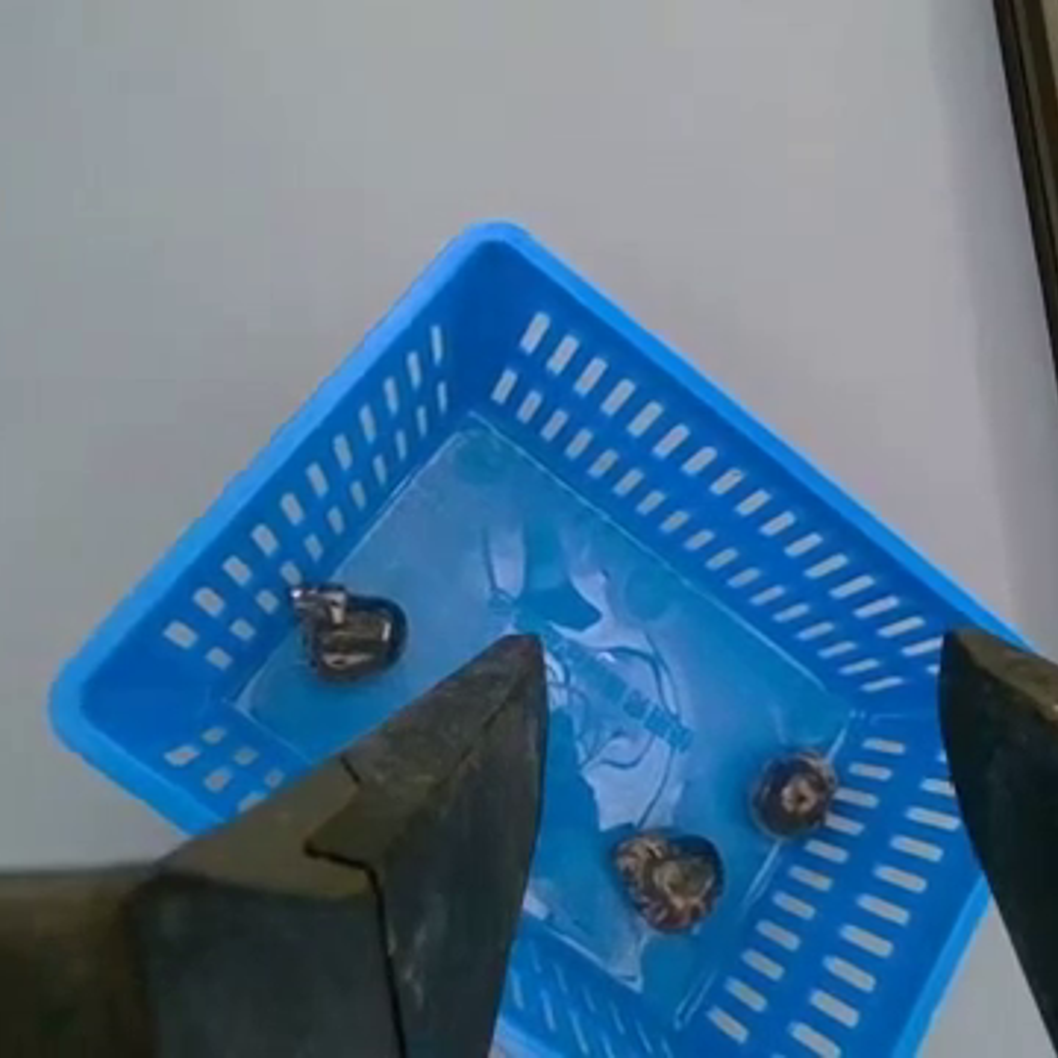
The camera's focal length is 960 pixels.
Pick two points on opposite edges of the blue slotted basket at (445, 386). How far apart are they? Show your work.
Real size ≈ 15.1 cm
Edges: (257, 458), (938, 1003)
Size in the image = sqrt((938 - 257)^2 + (1003 - 458)^2) = 872 px
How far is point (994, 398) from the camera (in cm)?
27.2
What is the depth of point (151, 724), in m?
0.156
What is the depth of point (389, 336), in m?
0.163
